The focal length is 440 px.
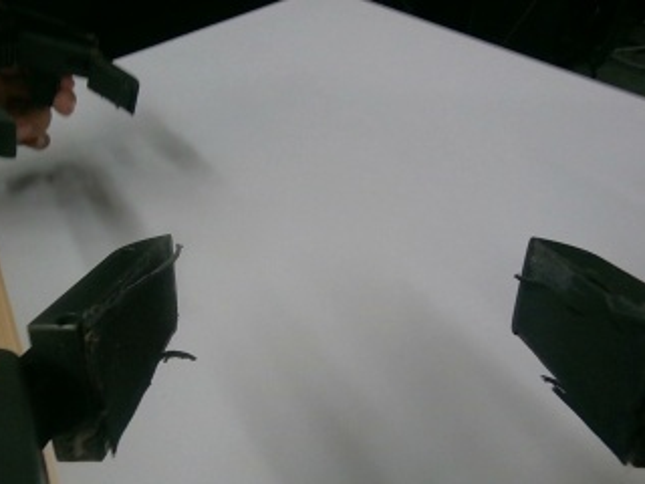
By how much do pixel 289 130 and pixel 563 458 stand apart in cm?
30.4

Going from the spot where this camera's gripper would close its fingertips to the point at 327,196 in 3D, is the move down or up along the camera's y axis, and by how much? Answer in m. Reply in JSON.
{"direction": "up", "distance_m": 0.040}

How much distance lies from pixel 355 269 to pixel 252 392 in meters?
0.097

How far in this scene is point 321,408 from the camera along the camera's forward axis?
217 millimetres

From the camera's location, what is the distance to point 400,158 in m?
0.350

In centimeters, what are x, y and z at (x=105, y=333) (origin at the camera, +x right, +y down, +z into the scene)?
(-3.3, 1.4, 6.4)

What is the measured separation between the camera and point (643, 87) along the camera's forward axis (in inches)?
60.61

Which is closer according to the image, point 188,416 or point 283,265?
point 188,416

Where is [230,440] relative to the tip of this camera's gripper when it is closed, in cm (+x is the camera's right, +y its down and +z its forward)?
(-4.7, 8.9, 9.5)

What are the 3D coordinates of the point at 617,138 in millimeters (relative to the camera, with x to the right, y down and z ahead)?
(229, -81, 349)

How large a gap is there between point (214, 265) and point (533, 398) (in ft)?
0.640

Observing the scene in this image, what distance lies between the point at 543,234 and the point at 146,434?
260mm

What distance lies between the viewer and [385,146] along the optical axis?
1.187 feet

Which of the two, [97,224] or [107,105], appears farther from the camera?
[107,105]

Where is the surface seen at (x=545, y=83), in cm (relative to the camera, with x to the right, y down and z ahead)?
(20.5, -14.6, 41.2)

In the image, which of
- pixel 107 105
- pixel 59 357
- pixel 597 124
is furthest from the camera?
pixel 107 105

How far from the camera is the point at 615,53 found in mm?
1708

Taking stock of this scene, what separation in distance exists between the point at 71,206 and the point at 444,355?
294 millimetres

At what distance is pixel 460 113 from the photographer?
1.269ft

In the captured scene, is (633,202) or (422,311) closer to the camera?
(422,311)

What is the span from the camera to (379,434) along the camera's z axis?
207 millimetres

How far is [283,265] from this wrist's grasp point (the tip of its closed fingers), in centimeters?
17.1

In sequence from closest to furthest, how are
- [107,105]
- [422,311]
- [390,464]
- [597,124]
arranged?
[390,464], [422,311], [597,124], [107,105]

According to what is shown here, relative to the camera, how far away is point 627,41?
1.759m

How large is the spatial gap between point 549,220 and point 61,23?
0.355 m

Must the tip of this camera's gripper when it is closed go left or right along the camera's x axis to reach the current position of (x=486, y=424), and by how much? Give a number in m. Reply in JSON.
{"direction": "right", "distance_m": 0.073}

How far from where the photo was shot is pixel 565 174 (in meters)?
0.324
